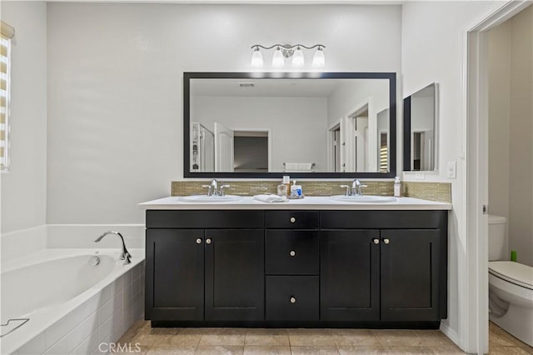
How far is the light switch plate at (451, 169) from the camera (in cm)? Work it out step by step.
Endpoints: (451, 160), (451, 178)
Real size ~ 11.2 cm
Size in the image = 178 - 160 = 18 px
Focal length ~ 310 px
Distance from the camera = focal length * real size / size in the image = 310 * 11.2 / 18 = 192.9 cm
